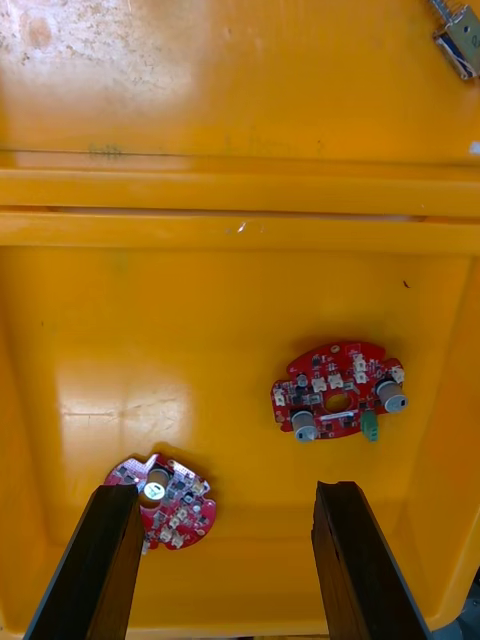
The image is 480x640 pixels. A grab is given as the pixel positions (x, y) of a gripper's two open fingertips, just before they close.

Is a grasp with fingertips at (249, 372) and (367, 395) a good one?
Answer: No

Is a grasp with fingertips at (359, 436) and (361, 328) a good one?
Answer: Yes

